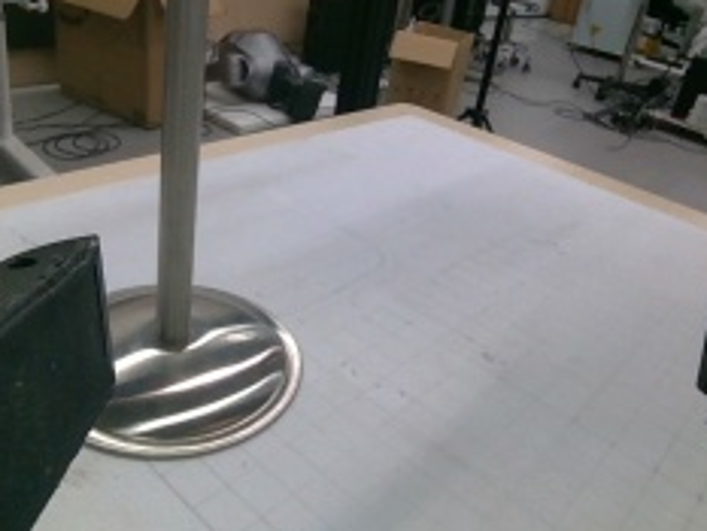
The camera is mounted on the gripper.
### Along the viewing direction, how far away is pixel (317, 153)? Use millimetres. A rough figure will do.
691

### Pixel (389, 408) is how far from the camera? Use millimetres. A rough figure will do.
373

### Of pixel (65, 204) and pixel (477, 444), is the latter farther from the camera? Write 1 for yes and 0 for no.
0

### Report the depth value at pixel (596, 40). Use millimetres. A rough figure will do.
4383

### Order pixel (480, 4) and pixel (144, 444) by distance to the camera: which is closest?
pixel (144, 444)

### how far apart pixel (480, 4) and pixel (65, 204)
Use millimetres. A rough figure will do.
3416

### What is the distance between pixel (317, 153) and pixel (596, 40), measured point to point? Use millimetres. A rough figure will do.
4286

